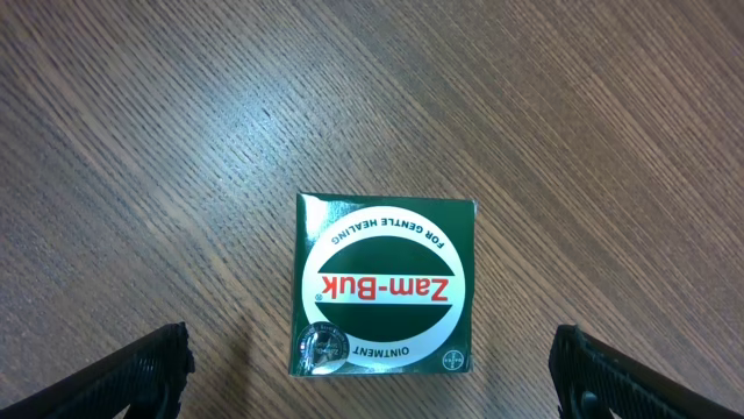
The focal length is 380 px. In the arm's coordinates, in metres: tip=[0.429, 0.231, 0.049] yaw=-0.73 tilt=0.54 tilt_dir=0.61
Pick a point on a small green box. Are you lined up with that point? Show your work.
Small green box: at (386, 261)
Going straight down, the gripper lands at: (356, 315)
Gap right in the image ≈ 0.010 m
Gap up in the image ≈ 0.019 m
Image right, in the arm's axes = (cos(yaw), sin(yaw)) = (cos(-0.73), sin(-0.73)) = (0.745, -0.667)
Image up, in the arm's axes = (-sin(yaw), cos(yaw)) = (0.667, 0.745)
Move = gap right × image right + gap up × image up = 0.010 × (0.745, -0.667) + 0.019 × (0.667, 0.745) = (0.020, 0.007) m
Target = tip + move = (0.429, 0.231) + (0.020, 0.007) = (0.449, 0.238) m
Distance to move = √(0.020² + 0.007²) = 0.021 m
Lined up (within 0.02 m)? 0.021 ≥ 0.02, so no
